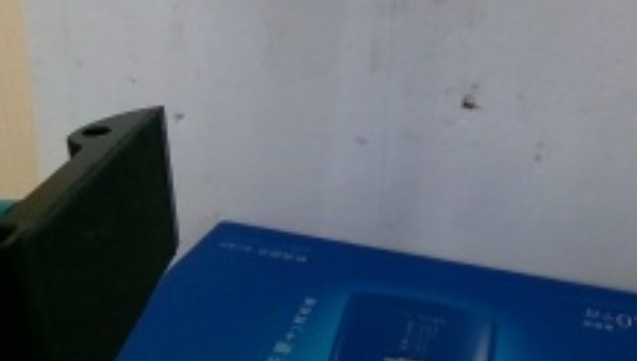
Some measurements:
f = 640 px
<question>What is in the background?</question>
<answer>There is a plain, pale surface with a few dark marks on it.</answer>
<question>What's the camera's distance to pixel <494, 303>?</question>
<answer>Somewhere near 0.299 m.</answer>
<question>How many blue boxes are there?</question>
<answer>There is one blue box.</answer>
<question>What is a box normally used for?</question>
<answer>A box is normally used for packaging and holding things.</answer>
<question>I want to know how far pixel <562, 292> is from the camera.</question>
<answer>Maybe 0.311 m.</answer>
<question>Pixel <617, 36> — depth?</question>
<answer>Estimated at 0.273 m.</answer>
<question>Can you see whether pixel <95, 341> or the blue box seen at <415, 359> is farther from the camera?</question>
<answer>That's the blue box seen at <415, 359>.</answer>
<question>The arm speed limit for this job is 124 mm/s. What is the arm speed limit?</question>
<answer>The arm speed limit is 124 mm/s.</answer>
